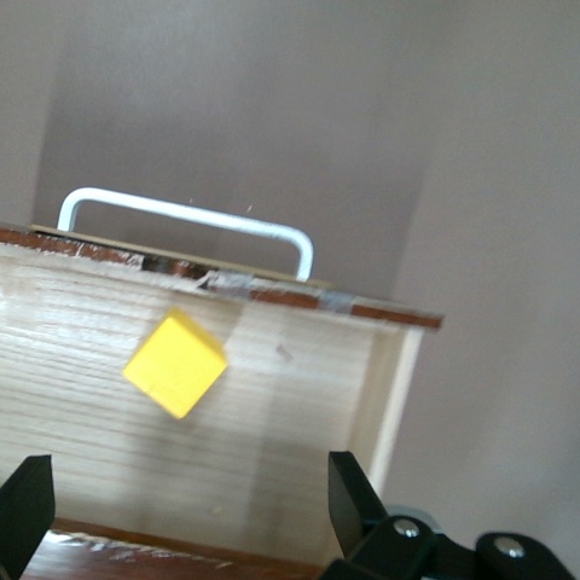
- When shrinking the frame from the right edge only, which survives the crop longest, the handle at x=289, y=235 or the yellow block at x=179, y=361?
= the yellow block
- Which way, right or left, should the robot turn its wrist to bring the yellow block at x=179, y=361 to the middle of the picture?
= left
- Going to the handle at x=289, y=235 and then back again, does the gripper move leftward first, in the camera's view?
= no
- If someone blew on the box at x=23, y=320 from the side facing the middle of the photo, which way would it drift in the image, left or right?
= left
- After applying np.flipud to the image, which would appear higher, the handle at x=289, y=235 or the yellow block at x=179, y=361?
= the yellow block
